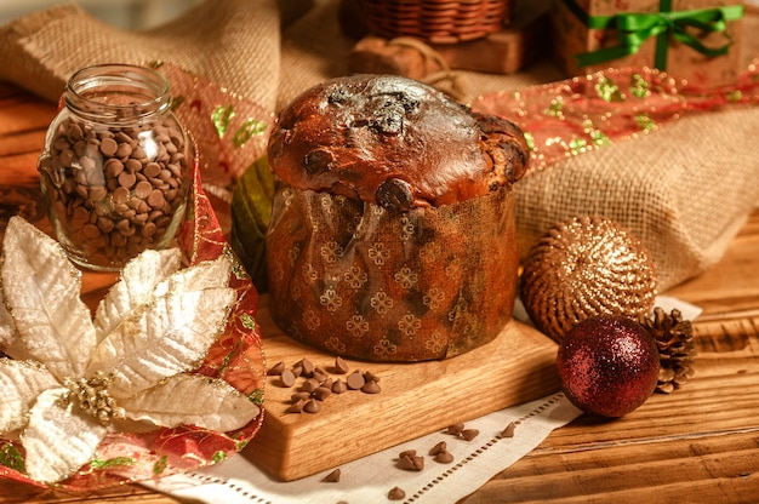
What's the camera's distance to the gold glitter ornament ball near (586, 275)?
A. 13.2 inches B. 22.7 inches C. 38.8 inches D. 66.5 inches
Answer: C
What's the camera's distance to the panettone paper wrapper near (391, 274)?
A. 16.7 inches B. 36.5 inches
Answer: B
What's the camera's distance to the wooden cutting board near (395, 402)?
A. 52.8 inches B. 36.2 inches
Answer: B
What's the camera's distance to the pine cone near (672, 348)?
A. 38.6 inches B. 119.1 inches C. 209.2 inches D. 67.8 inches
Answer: A
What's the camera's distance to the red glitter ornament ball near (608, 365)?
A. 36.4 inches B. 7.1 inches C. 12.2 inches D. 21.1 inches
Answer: A
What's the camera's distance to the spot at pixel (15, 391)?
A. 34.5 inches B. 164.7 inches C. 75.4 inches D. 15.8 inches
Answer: A
